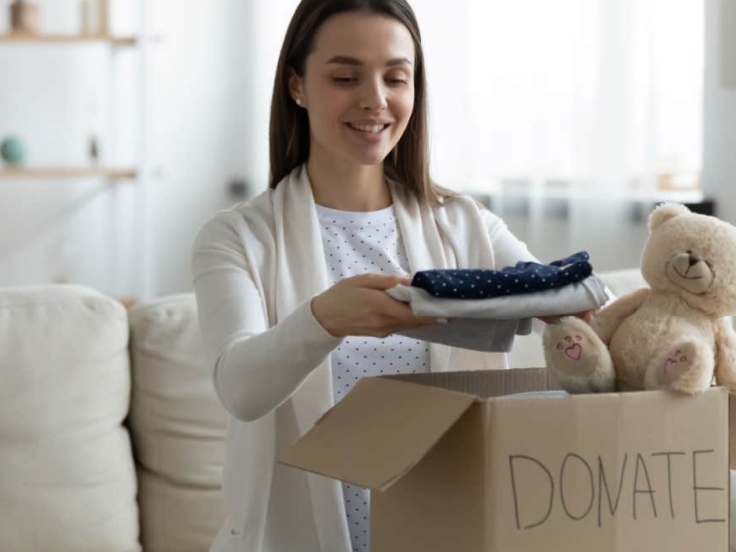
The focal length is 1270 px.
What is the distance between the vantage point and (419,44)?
1.43 meters

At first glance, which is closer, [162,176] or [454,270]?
[454,270]

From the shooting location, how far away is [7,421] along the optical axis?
1.82 metres

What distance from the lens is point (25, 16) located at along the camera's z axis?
189 inches

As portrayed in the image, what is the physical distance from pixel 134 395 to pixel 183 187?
11.5ft

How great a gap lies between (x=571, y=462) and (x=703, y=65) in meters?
2.85

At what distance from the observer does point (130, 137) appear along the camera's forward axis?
523 cm

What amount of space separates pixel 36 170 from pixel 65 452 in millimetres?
2993

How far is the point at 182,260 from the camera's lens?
5428 mm

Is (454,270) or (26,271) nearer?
(454,270)

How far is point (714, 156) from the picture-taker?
3507mm

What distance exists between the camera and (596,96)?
362 centimetres

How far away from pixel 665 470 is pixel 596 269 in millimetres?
2784

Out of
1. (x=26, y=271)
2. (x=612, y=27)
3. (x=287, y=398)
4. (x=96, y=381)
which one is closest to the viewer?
(x=287, y=398)

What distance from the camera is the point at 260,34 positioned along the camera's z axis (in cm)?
509

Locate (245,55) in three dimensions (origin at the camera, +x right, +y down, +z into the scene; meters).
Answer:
(-0.52, -0.95, 5.45)

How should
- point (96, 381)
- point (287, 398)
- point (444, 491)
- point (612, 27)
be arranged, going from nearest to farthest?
point (444, 491), point (287, 398), point (96, 381), point (612, 27)

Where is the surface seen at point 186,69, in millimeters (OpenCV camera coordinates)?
(-763, -871, 5350)

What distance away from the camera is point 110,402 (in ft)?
6.23

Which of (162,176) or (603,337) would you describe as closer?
(603,337)

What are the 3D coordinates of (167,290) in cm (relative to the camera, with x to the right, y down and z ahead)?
(-85, 6, 537)

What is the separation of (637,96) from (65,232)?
2.59 meters

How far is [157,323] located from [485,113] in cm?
237
